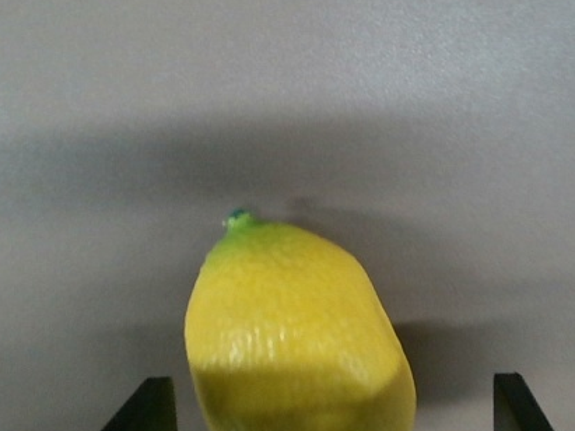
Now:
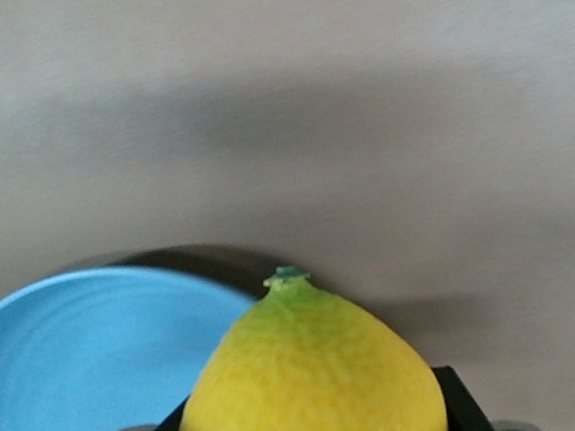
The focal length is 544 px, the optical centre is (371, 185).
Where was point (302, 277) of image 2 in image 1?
moved
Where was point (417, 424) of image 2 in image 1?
moved
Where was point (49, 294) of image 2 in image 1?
out of view
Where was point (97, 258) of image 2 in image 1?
out of view
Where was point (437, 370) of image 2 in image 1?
on the gripper
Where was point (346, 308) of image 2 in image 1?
moved
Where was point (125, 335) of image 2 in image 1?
out of view
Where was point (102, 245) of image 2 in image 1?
out of view
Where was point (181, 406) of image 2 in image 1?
on the gripper
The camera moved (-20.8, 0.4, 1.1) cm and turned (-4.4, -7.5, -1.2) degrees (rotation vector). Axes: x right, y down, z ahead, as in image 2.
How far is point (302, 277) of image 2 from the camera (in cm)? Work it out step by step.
Match in image 1: it moved, so can't triangulate
Depth by eye ≈ 14.0 cm
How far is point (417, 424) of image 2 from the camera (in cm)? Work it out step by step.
Match in image 1: it moved, so can't triangulate
Depth by eye ≈ 10.8 cm
